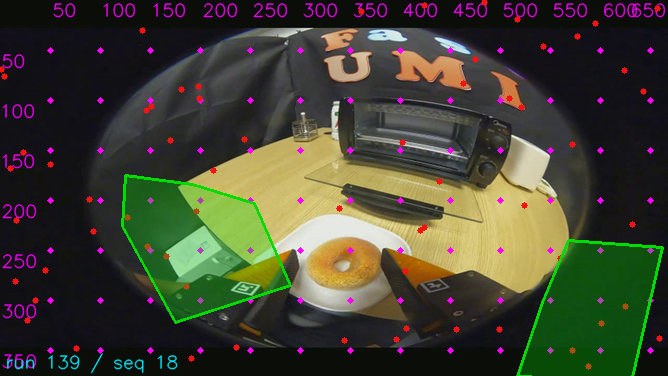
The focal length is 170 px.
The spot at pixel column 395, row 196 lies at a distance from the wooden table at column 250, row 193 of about 0.32 m.
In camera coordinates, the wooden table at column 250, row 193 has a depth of 0.37 m.
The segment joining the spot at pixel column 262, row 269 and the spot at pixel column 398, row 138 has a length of 0.48 m.
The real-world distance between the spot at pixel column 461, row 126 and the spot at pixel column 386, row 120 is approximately 0.26 m.
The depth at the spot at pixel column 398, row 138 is 0.44 m.
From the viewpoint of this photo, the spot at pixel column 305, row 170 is 0.45 m away.
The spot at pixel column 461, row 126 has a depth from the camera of 0.38 m.
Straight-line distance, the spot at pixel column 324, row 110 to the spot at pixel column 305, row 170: 0.83 m.
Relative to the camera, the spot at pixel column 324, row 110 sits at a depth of 1.04 m.
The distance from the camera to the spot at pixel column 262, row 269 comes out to 0.11 m.
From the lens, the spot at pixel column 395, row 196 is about 0.24 m away.
